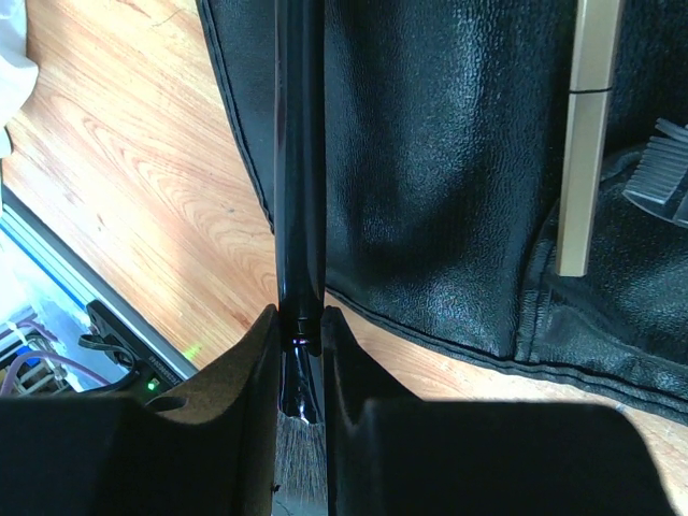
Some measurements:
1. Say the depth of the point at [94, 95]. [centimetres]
21.2 cm or so.
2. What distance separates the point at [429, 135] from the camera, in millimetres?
I'd say 112 mm.
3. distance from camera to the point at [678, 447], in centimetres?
Its depth is about 12.6 cm.
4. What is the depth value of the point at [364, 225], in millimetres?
143 mm or so.
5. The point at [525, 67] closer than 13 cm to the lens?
Yes.
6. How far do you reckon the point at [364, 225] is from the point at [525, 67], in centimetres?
Close to 6.5 cm.
